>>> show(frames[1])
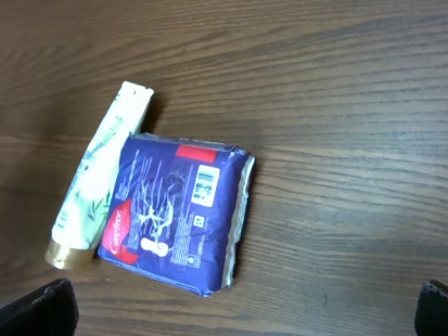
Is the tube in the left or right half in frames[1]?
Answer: Left.
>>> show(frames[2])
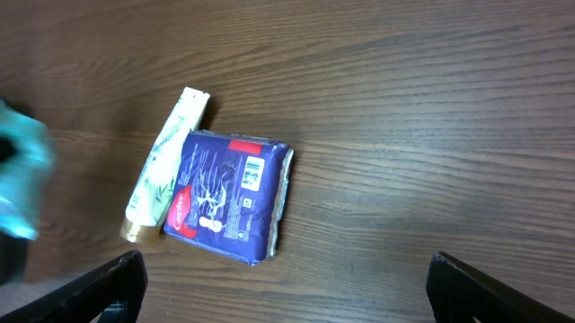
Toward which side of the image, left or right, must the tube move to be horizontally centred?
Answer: Right.
